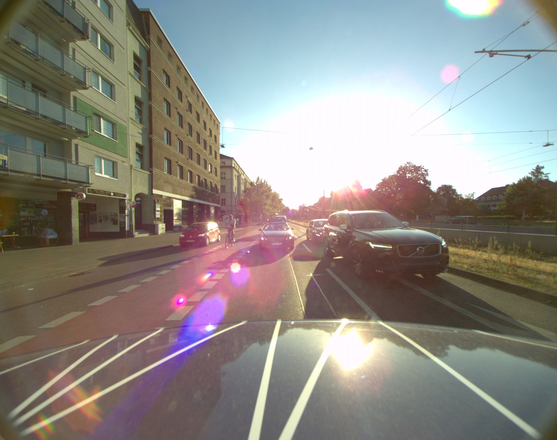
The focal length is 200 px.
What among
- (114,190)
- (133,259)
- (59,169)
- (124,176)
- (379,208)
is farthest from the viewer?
(379,208)

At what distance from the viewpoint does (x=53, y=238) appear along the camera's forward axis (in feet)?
35.7

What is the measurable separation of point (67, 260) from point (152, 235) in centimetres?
1050

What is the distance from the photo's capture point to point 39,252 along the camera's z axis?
9576mm

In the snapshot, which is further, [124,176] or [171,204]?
[171,204]

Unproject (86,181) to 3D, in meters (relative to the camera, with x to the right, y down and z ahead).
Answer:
(-10.97, -2.31, 11.12)

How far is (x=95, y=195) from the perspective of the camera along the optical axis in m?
12.5

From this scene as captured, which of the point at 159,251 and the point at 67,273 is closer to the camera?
the point at 67,273

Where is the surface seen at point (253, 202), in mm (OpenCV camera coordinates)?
(-6719, -4893, 49435)

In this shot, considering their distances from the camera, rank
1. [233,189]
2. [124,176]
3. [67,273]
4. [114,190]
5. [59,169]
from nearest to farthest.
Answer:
[67,273] → [59,169] → [114,190] → [124,176] → [233,189]

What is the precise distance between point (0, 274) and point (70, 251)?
457 centimetres

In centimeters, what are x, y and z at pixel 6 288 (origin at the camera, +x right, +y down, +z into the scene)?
(-696, 169, 498)

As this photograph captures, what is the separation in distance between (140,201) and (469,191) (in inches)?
4182

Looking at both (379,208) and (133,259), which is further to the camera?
(379,208)

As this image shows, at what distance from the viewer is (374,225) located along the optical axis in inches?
251

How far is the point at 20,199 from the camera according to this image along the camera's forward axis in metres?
11.1

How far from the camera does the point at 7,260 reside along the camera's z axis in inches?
316

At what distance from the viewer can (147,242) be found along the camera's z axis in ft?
46.9

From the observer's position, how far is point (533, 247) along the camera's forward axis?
23.3 feet

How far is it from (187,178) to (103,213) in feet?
36.4

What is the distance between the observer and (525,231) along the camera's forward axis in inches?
537

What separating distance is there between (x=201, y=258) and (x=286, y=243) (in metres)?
4.00

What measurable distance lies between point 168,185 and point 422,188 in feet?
216
